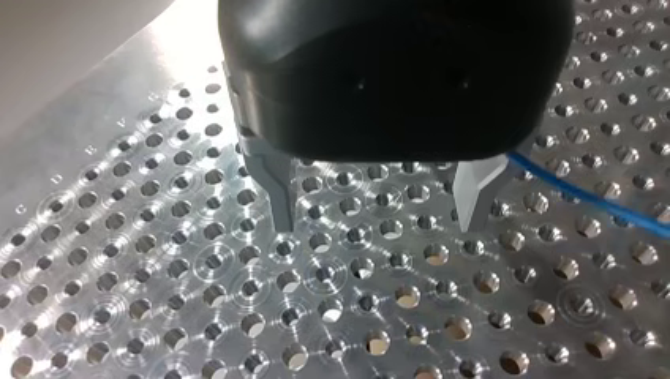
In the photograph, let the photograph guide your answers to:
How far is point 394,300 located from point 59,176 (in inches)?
6.44

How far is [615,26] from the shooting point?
0.234m

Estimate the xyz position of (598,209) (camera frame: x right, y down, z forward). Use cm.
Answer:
(9.7, 0.2, 18.1)

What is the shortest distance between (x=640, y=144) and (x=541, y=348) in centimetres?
9.8

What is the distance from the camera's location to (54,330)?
0.591 ft

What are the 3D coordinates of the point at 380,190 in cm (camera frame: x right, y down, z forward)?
(1.6, -0.6, 19.7)

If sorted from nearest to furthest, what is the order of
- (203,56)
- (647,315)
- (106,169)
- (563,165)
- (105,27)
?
(647,315)
(563,165)
(106,169)
(203,56)
(105,27)

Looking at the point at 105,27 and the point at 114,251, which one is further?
the point at 105,27

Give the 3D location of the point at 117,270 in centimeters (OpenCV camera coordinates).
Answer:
(-8.8, 2.6, 19.1)

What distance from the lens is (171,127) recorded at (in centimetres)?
23.0

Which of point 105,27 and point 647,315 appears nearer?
point 647,315

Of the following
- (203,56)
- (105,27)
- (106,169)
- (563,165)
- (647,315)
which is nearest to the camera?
(647,315)

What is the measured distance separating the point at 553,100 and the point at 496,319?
0.105 m

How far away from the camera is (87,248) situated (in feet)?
0.650

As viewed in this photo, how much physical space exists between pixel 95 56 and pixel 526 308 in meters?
0.254

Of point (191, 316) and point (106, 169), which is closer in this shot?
point (191, 316)

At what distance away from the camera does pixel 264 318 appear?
0.174 m

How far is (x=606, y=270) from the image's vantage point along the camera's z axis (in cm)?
16.9

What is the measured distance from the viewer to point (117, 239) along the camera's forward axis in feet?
0.653

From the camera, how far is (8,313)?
18.6 centimetres

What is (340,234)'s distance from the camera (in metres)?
0.188

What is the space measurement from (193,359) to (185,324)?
14 millimetres

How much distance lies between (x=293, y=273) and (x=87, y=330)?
79 millimetres
